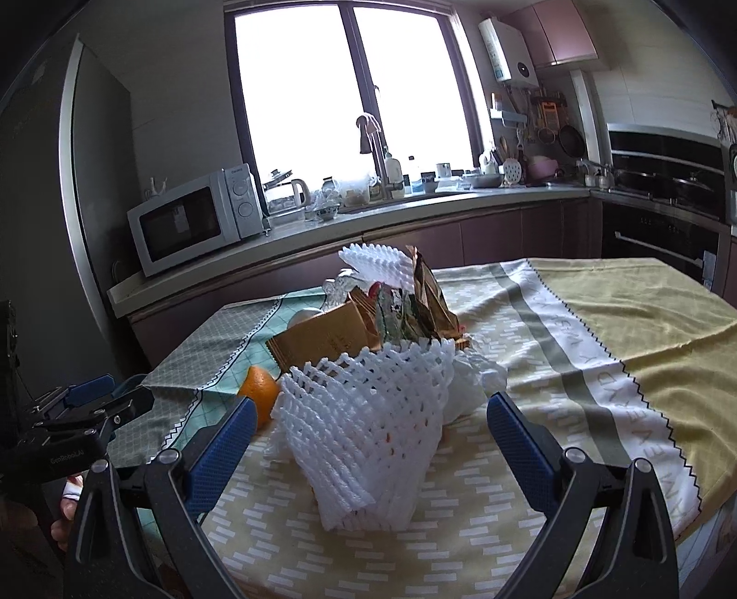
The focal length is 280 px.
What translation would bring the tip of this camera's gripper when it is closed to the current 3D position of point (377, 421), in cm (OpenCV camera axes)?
(0.3, 1.8, 1.4)

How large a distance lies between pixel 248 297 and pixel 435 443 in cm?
67.8

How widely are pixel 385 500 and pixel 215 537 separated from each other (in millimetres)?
126

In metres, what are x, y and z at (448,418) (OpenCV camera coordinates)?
(0.056, 0.071, 0.189)

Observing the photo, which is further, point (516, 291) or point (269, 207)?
point (269, 207)

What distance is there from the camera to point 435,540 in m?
0.117

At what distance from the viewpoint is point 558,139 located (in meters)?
1.394

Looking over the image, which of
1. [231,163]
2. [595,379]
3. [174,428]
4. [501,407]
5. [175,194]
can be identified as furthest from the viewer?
[231,163]

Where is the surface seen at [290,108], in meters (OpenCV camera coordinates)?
(-0.405, -1.069, 1.096)

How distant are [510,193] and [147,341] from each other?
1342 millimetres

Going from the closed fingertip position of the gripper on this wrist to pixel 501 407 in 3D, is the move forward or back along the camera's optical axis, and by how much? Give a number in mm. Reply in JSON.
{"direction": "back", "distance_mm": 33}

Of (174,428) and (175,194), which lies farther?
(175,194)

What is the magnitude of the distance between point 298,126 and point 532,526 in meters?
1.573

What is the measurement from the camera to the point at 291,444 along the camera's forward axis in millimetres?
154

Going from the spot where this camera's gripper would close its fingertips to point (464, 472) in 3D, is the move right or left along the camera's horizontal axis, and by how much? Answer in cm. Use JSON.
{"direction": "right", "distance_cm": 5.9}

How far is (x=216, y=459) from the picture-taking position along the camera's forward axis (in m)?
0.072

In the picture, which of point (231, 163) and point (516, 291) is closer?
point (516, 291)

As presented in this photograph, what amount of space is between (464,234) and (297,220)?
57.8 cm

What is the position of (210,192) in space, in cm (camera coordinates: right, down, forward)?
(-49.7, -39.4, 71.4)

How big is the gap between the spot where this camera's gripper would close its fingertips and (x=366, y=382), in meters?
0.029

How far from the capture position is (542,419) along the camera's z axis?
0.169 m

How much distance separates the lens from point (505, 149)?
140.6cm

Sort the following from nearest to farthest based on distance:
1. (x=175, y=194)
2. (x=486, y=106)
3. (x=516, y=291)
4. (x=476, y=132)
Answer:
1. (x=516, y=291)
2. (x=175, y=194)
3. (x=486, y=106)
4. (x=476, y=132)

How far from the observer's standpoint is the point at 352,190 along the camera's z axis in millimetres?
1163

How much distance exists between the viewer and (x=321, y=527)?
0.442 feet

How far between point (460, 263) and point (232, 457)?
36.94 inches

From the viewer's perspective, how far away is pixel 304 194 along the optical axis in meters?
1.071
